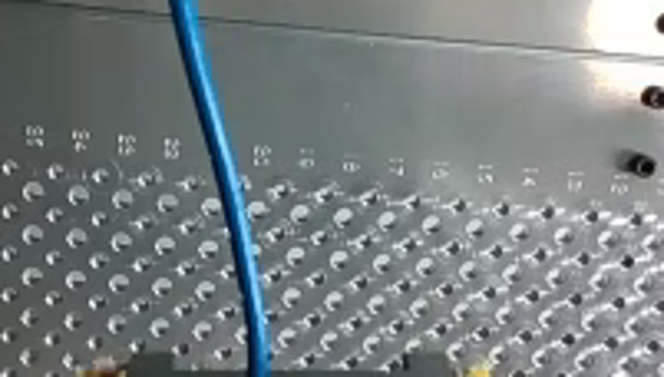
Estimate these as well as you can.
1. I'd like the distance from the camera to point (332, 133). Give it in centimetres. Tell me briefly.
Along the camera's viewing axis, point (332, 133) is 44.0 centimetres out.
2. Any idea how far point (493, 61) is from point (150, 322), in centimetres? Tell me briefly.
Between point (493, 61) and point (150, 322), the distance is 19.3 centimetres.
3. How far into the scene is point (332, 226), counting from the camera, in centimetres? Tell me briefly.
Measured from the camera, point (332, 226) is 44.9 centimetres away.
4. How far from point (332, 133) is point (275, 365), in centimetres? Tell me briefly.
The distance from point (275, 365) to point (332, 133) is 11.3 centimetres.
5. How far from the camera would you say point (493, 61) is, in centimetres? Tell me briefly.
The distance between the lens and point (493, 61) is 43.7 centimetres.
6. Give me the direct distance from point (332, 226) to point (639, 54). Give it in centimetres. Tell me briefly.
The distance of point (332, 226) from point (639, 54) is about 15.0 centimetres.
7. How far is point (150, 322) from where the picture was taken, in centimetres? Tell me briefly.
The range from the camera to point (150, 322) is 45.5 centimetres.
